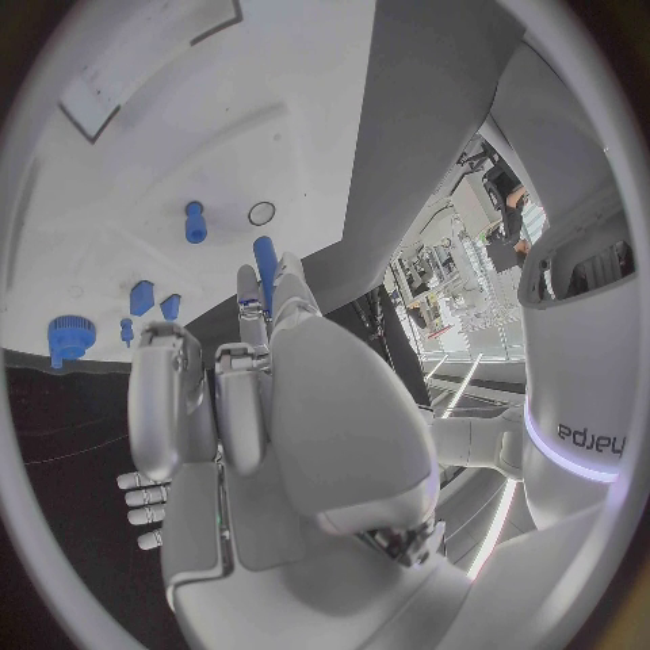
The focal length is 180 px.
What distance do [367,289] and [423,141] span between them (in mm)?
489

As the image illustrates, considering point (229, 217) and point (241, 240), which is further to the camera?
point (241, 240)

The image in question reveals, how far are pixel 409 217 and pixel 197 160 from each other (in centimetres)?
29.6

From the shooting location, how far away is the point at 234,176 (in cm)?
9.2

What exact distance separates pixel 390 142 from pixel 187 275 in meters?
0.205

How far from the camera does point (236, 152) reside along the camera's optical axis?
0.080 meters

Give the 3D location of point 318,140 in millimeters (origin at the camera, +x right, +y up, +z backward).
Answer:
(0, 97, -97)

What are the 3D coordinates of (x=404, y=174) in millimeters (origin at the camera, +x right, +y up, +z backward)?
(93, 132, -161)

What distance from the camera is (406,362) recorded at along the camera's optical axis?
129.6 cm

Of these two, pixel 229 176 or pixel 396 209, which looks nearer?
pixel 229 176

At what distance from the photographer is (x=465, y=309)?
8.693 ft

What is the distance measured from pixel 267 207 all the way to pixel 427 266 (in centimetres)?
375.8

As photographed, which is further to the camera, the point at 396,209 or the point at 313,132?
the point at 396,209

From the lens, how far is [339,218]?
0.625 ft

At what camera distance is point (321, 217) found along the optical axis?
17.5 cm

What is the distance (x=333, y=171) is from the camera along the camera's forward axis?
12.8 cm

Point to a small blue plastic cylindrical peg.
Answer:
(264, 259)

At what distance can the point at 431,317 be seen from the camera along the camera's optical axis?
325.9 cm
